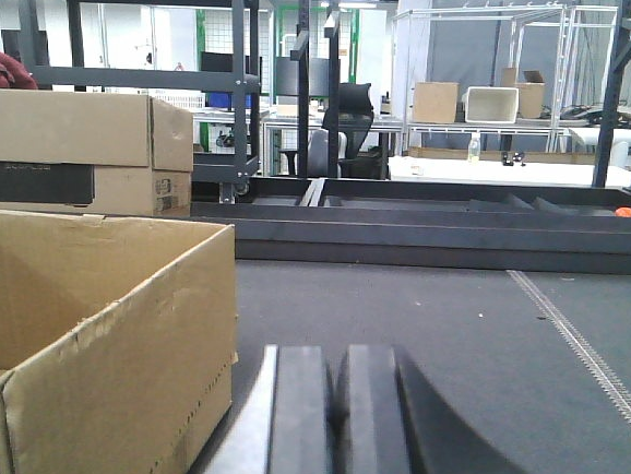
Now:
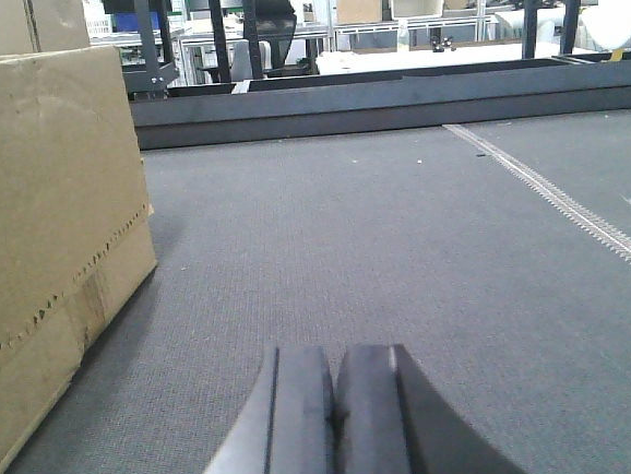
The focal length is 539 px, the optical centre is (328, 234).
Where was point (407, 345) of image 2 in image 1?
out of view
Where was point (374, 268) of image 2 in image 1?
hidden
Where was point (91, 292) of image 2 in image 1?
[181, 448]
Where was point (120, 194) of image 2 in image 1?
[215, 352]
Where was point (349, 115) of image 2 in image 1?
[417, 250]
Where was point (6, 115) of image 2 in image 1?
[151, 319]
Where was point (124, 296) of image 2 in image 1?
[204, 443]
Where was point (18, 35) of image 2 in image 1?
[136, 148]
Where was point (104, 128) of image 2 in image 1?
[213, 299]
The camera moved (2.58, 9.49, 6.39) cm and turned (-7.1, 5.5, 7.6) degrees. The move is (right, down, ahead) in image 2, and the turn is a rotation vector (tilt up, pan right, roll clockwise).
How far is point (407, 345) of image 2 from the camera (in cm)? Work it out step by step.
Same point in image 1: out of view, so can't triangulate
Depth by eye ≈ 37.0 cm
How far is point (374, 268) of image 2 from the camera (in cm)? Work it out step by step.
Same point in image 1: hidden, so can't triangulate
Depth by eye ≈ 47.5 cm
